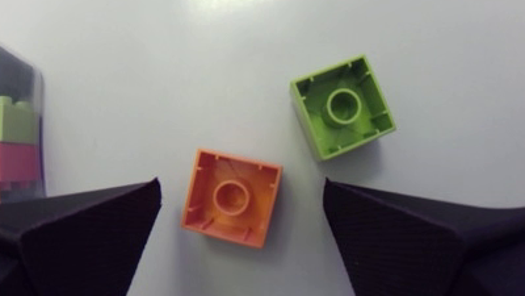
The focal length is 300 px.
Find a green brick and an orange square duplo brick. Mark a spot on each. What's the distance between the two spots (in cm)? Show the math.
Green brick: at (4, 120), depth ≈ 11.3 cm
Orange square duplo brick: at (234, 183), depth ≈ 10.7 cm
Gap across the image ≈ 11.6 cm
Depth gap = 11.3 - 10.7 = 0.6 cm
Straight-line distance = √(gap across the image² + depth gap²) = √(11.6² + 0.6²) = 11.6 cm
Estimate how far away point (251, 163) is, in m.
0.108
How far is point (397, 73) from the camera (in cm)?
12.6
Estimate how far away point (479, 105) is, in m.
0.117
